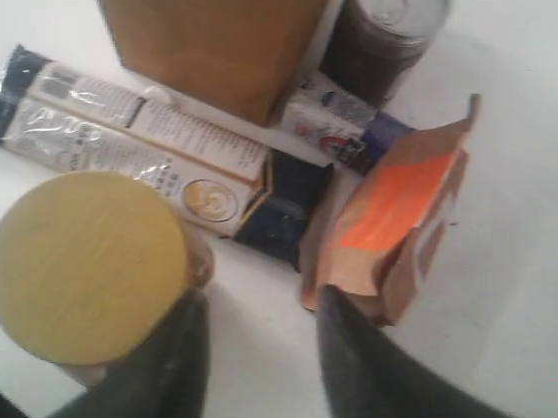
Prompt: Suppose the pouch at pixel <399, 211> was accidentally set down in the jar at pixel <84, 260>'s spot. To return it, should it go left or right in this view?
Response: Right.

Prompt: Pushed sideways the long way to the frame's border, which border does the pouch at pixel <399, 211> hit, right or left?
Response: Left.

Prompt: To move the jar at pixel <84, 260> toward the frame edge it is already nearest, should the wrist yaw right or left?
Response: Right.

